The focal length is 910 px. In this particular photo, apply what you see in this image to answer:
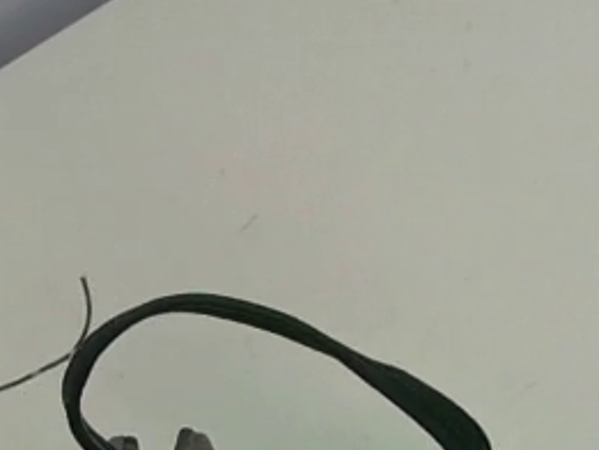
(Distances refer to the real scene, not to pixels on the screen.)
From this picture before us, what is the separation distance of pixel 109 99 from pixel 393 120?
0.158 metres

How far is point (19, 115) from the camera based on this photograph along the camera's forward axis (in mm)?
508

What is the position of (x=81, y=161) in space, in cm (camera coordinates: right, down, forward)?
(-11.9, -3.4, 49.0)

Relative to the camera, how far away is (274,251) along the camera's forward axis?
1.507ft

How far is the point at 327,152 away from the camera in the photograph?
49.7cm

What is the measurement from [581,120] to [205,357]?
241 mm

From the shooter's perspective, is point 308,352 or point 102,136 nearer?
point 308,352

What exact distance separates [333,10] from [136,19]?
0.384 ft

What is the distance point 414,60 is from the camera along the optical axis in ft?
1.756

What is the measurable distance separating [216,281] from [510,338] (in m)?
0.142

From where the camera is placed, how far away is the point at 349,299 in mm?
444

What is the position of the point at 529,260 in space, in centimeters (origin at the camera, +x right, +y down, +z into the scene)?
(11.1, 1.9, 45.9)

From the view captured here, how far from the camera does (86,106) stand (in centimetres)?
51.3

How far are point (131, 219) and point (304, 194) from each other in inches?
3.55

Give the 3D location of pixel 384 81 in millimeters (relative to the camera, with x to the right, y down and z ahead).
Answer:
(45, -78, 526)

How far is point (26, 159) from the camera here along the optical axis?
49.1cm

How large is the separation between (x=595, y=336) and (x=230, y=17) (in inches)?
10.90

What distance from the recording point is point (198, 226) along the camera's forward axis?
0.467 m

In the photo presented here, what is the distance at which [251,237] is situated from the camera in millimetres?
464
